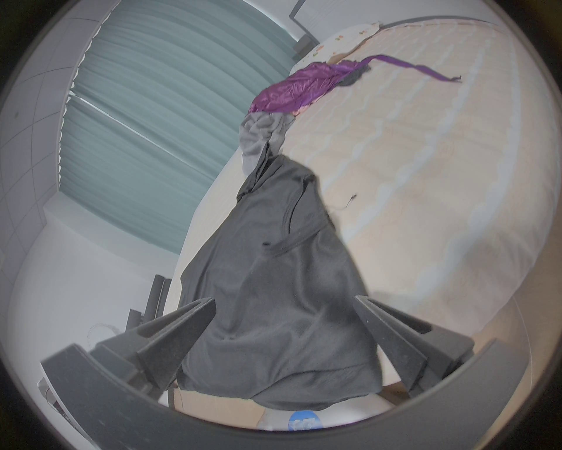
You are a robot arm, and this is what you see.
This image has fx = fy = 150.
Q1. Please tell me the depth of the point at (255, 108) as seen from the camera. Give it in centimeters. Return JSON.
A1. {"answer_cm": 41.5}

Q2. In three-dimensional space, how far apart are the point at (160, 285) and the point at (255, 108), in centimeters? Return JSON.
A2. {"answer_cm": 252.8}

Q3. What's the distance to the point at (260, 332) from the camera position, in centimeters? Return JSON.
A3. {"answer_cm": 15.5}

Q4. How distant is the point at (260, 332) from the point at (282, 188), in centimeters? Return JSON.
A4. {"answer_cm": 22.4}

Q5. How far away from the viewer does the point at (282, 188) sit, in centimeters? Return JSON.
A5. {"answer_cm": 26.9}

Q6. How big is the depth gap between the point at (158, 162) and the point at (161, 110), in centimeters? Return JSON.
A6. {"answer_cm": 35.1}

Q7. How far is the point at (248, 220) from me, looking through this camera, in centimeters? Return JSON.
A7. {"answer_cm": 31.1}

